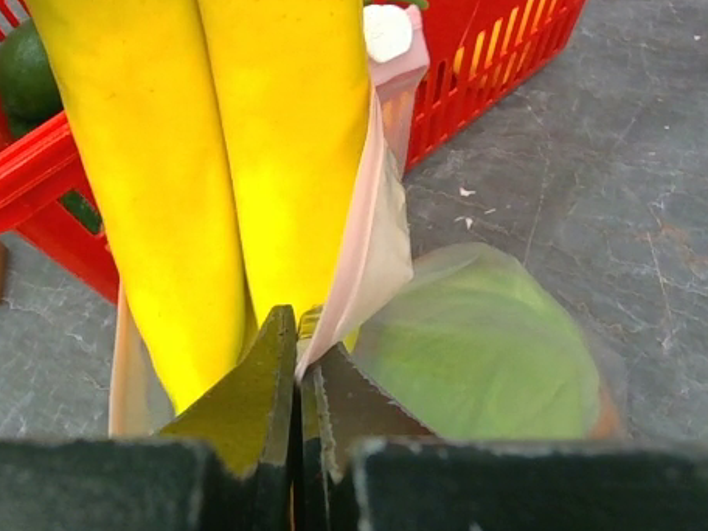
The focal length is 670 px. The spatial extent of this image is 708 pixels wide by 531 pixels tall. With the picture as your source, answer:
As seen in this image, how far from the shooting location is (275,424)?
83 mm

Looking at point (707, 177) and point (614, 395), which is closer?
point (614, 395)

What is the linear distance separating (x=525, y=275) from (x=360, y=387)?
14.17 inches

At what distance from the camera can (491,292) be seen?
1.354 feet

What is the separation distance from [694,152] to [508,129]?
0.420ft

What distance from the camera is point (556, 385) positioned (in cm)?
38.2

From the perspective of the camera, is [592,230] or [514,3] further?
[592,230]

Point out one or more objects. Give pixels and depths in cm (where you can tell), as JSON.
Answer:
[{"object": "bananas", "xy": [225, 101]}, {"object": "pinkish zipper strip", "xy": [381, 233]}, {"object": "green cabbage-like ball", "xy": [474, 350], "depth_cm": 37.4}]

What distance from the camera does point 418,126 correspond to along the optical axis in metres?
0.44

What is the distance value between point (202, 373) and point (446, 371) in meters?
0.23

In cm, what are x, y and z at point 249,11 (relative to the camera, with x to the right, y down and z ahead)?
(-1.9, -4.6, 12.0)

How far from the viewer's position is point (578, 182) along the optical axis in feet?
1.58

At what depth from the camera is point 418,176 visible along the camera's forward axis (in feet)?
1.62

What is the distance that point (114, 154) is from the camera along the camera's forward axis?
137 mm

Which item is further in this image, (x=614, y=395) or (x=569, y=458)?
(x=614, y=395)

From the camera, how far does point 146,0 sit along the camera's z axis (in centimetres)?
11.9

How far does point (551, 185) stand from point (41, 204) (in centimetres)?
35.5

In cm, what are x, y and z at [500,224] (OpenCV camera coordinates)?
(10.0, -2.8, 46.8)
